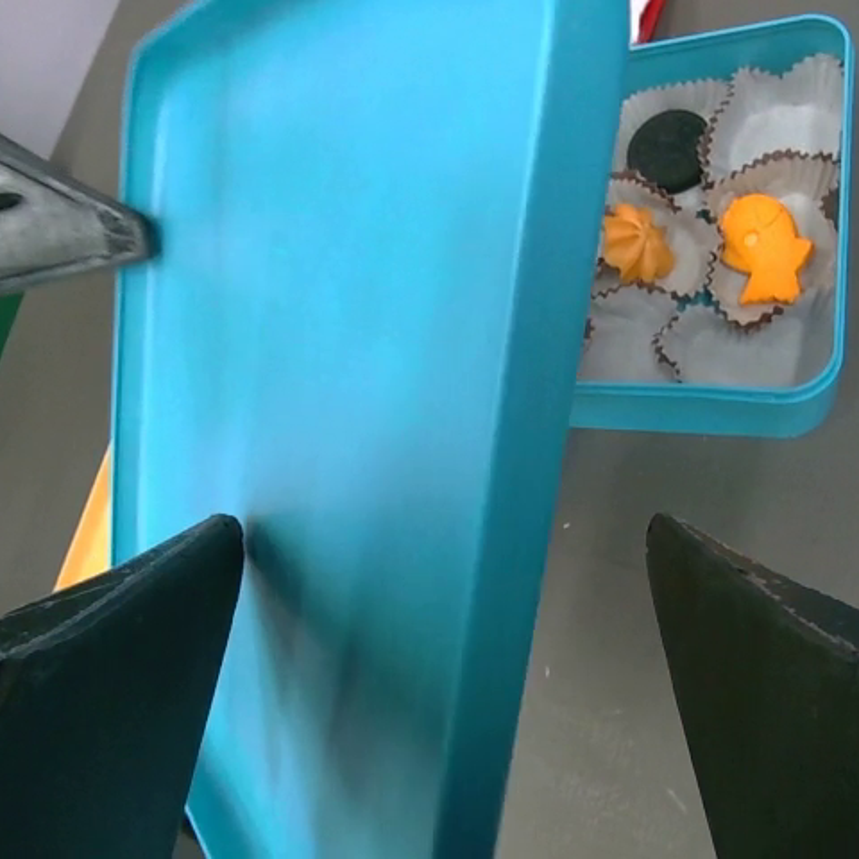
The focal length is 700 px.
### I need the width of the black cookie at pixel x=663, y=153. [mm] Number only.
36

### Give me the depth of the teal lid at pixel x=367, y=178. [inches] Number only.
4.5

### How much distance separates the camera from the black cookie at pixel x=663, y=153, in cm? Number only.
37.2

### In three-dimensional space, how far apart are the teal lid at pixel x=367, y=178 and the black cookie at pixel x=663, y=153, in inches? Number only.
12.0

